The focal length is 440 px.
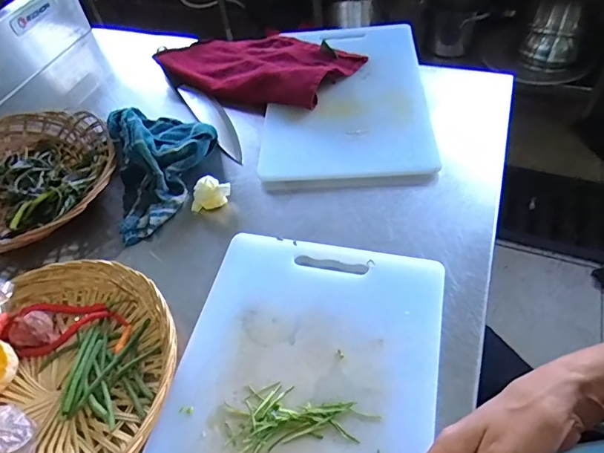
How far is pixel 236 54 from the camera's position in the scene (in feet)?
2.340

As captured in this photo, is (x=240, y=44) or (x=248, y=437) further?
(x=240, y=44)

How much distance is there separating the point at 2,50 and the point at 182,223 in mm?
467

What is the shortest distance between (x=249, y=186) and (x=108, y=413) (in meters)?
0.291

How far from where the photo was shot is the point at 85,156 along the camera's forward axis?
582mm

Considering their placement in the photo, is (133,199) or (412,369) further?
(133,199)

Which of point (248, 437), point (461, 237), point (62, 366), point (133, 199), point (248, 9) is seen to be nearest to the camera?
point (248, 437)

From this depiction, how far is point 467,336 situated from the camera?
41.3cm

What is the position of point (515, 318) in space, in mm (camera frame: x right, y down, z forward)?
(677, 293, 1399)

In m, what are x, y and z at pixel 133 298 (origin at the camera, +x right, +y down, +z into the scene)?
(-0.171, 0.073, 0.446)

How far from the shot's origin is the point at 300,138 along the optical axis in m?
0.584

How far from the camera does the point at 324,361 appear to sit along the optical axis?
1.301 ft

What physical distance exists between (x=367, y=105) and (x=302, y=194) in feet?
0.553

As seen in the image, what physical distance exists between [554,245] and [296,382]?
1.459m

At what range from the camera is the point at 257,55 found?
27.19 inches

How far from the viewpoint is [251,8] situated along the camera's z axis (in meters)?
1.824

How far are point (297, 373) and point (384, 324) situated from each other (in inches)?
3.66

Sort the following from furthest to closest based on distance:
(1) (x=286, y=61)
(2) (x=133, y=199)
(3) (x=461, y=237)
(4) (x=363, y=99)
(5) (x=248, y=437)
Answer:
(1) (x=286, y=61)
(4) (x=363, y=99)
(2) (x=133, y=199)
(3) (x=461, y=237)
(5) (x=248, y=437)

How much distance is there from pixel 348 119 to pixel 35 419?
0.480m

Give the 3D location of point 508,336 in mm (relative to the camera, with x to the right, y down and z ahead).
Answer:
(644, 341, 1376)

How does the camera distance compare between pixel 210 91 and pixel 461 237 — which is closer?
pixel 461 237

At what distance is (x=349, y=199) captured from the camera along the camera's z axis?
52.6 cm

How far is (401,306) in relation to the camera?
0.424m
